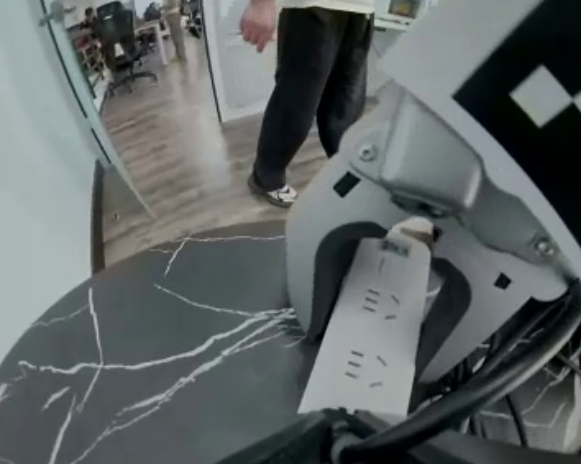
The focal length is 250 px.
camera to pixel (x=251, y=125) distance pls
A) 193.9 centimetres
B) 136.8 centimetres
A
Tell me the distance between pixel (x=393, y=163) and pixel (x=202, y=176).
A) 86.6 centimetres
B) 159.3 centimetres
B
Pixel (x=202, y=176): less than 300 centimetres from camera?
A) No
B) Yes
B
